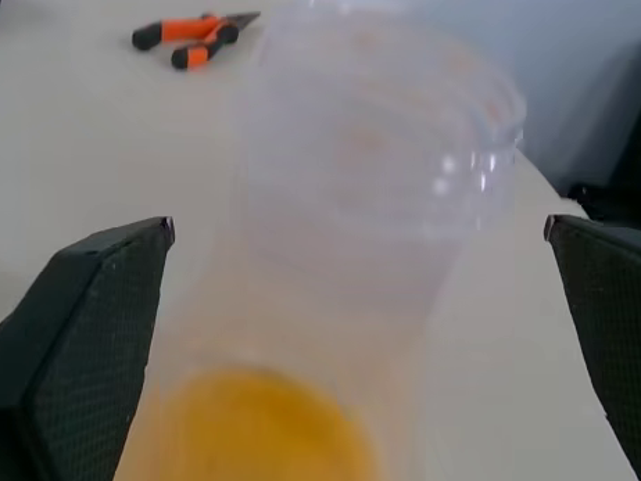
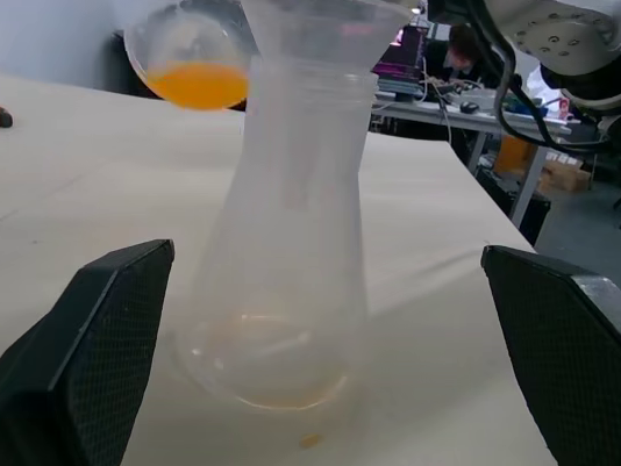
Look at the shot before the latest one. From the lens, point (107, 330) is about 7.3 cm away.
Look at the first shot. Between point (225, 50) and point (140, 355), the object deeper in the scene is point (225, 50).
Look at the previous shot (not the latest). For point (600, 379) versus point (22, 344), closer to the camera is point (22, 344).
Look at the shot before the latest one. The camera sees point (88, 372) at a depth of 6.8 cm.
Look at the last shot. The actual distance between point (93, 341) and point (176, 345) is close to 14.9 cm.
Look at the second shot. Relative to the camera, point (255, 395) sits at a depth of 18.9 cm.
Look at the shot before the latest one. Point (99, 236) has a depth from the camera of 8.6 cm.
